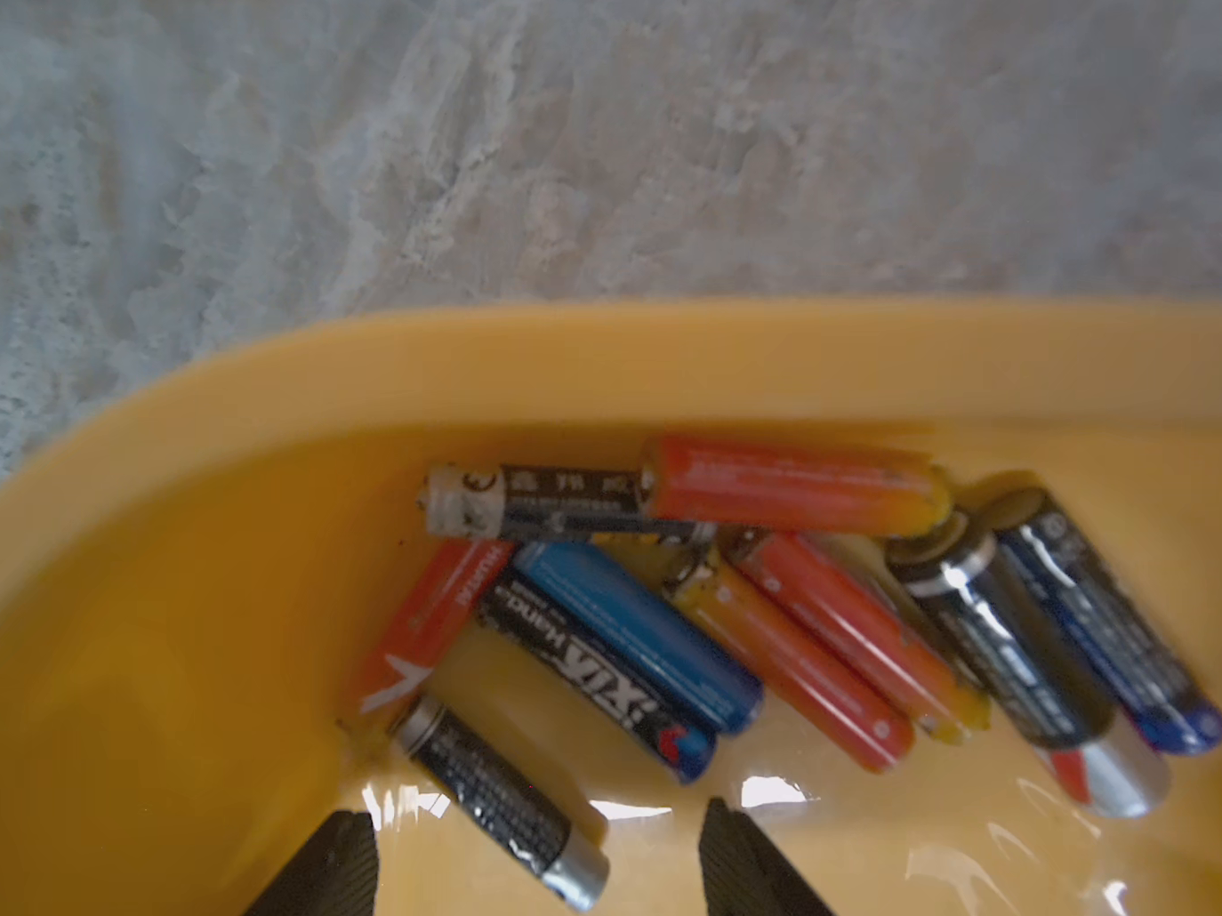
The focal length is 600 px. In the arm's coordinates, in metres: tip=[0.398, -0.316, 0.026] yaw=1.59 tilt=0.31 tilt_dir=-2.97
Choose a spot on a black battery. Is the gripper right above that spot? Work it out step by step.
Black battery: pixel (496, 792)
Going straight down, the gripper lands at: (547, 801)
Error right in the image ≈ -0.009 m
Error up in the image ≈ 0.002 m
Image right, in the arm's axes = (cos(yaw), sin(yaw)) = (cos(1.59), sin(1.59)) = (-0.019, 1.000)
Image up, in the arm's axes = (-sin(yaw), cos(yaw)) = (-1.000, -0.019)
Move = error right × image right + error up × image up = -0.009 × (-0.019, 1.000) + 0.002 × (-1.000, -0.019) = (-0.002, -0.009) m
Target = tip + move = (0.398, -0.316) + (-0.002, -0.009) = (0.396, -0.325) m
Length of the move = √((-0.002)² + (-0.009)²) = 0.009 m
Lined up (within 0.02 m)? 0.009 < 0.02, so yes
